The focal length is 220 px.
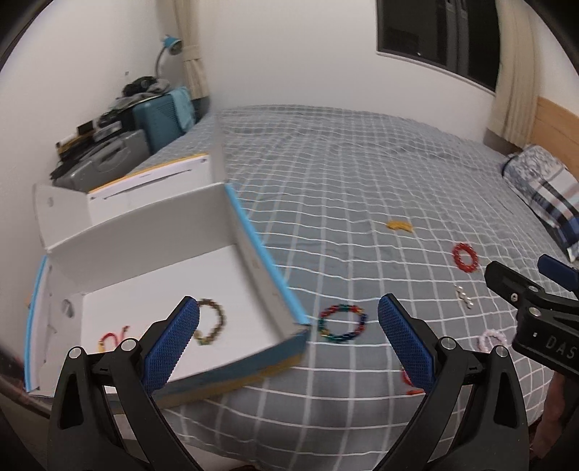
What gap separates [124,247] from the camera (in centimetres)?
27.3

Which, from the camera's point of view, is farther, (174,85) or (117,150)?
(174,85)

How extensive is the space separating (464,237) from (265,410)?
51.1 centimetres

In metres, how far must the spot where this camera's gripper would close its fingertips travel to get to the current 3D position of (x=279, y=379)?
0.16

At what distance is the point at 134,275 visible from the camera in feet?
1.02

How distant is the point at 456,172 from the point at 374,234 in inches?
25.80

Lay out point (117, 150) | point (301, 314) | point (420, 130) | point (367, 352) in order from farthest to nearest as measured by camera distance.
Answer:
point (420, 130) > point (117, 150) > point (367, 352) > point (301, 314)

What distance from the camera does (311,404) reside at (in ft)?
0.64

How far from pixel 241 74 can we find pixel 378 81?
75.5 centimetres

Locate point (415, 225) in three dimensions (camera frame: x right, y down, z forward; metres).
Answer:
(0.276, -0.027, 0.425)

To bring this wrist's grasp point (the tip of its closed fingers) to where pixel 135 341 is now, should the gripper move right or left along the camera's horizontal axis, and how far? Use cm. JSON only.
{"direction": "left", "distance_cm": 5.7}

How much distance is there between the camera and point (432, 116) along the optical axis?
92.7 centimetres

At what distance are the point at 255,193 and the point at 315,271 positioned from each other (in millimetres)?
266

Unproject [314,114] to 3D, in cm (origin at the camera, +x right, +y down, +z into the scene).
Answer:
(13.4, -62.9, 100.5)

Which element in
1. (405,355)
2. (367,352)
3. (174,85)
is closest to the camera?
(405,355)

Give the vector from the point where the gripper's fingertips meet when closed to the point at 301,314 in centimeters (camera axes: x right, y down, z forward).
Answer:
(1.1, 2.4, 3.2)

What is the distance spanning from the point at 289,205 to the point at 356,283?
22.6 centimetres

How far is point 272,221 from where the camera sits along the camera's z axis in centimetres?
42.8

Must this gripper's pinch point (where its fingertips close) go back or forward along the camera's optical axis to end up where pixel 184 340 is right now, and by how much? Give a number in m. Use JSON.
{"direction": "back", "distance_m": 0.044}

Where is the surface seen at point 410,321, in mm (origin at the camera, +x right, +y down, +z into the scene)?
(52, 35, 79)

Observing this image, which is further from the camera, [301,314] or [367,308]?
[367,308]

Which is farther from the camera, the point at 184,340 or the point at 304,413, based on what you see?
the point at 304,413

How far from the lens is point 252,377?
18.7 centimetres

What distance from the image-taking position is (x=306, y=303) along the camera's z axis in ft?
0.97

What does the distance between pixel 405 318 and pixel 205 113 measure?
57.40 inches

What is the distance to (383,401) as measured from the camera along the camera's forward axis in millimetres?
186

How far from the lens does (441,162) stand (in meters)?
0.75
